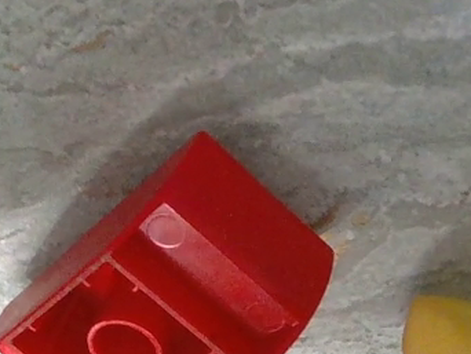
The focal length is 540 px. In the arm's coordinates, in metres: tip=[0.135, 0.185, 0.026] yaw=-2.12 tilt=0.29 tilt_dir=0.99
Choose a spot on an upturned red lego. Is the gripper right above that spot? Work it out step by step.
Upturned red lego: pixel (164, 296)
Going straight down, the gripper lands at: (174, 328)
Gap right in the image ≈ 0.001 m
Gap up in the image ≈ 0.014 m
Image right, in the arm's axes = (cos(yaw), sin(yaw)) = (cos(-2.12), sin(-2.12)) = (-0.522, -0.853)
Image up, in the arm's axes = (-sin(yaw), cos(yaw)) = (0.853, -0.522)
Move = gap right * image right + gap up * image up = 0.001 * (-0.522, -0.853) + 0.014 * (0.853, -0.522) = (0.011, -0.008) m
New position = tip + move = (0.135, 0.185) + (0.011, -0.008) = (0.146, 0.177) m
Distance to move = sqrt(0.011^2 + (-0.008)^2) = 0.014 m
Lined up (within 0.02 m)? 0.014 < 0.02, so yes
